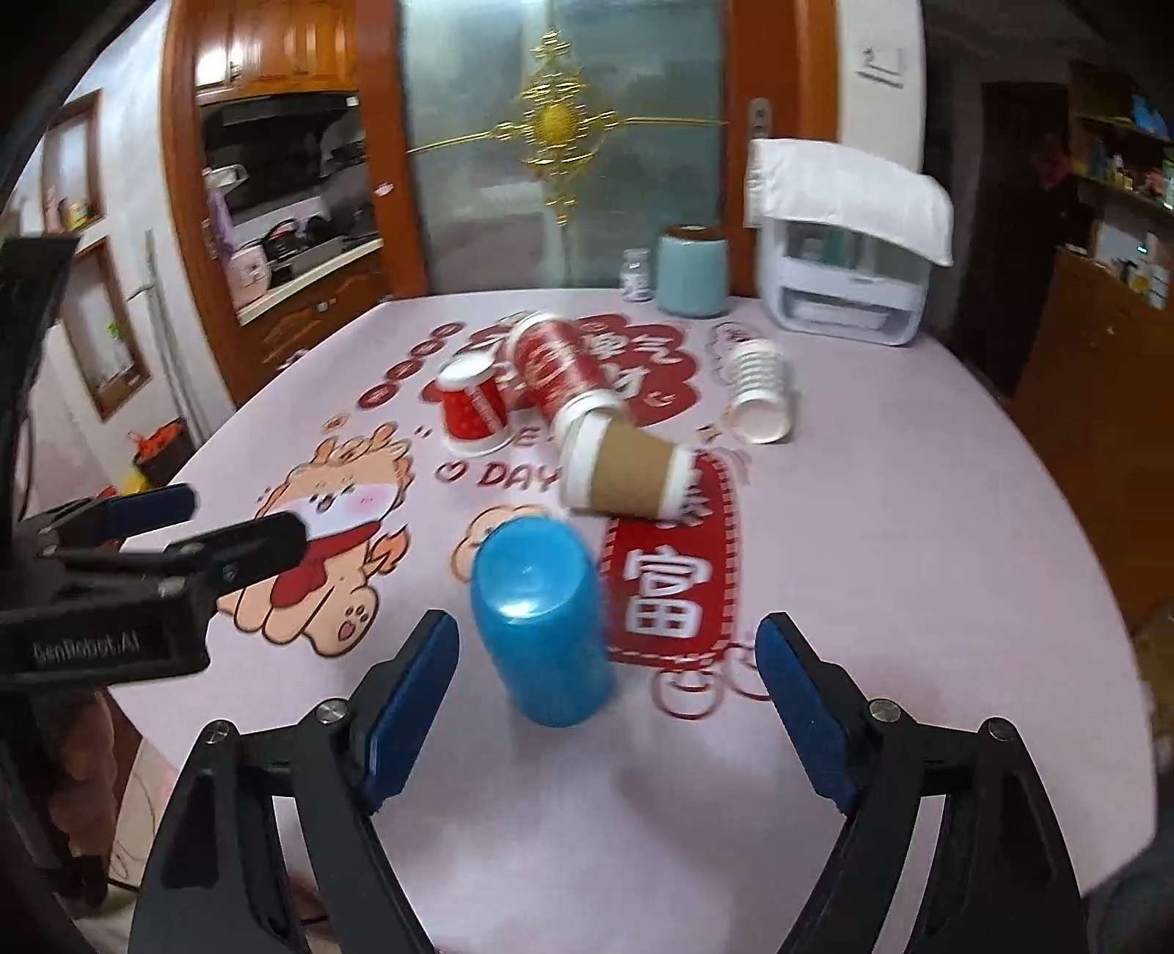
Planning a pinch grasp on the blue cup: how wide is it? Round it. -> 0.05m
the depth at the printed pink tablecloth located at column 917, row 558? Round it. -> 0.30m
